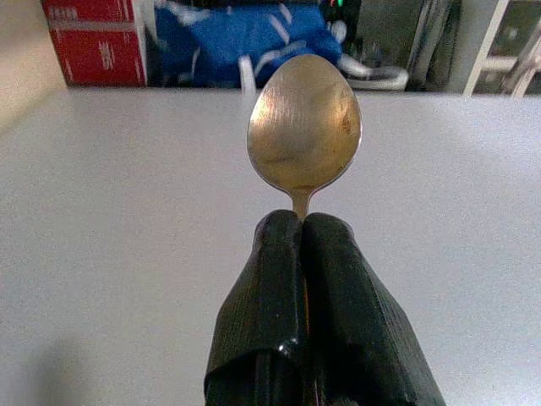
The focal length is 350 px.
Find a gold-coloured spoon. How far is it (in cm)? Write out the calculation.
Position in the image: (304, 136)
Opposite edges: (260, 176), (346, 81)
Apparent size = √((346 - 260)² + (176 - 81)²) = 128 px
Real size ≈ 5.0 cm
Distance from the camera = focal length × real size / apparent size = 350 × 5.0 / 128 = 13.7 cm
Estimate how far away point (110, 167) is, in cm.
40.8
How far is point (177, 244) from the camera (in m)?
0.30
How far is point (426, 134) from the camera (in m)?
0.53
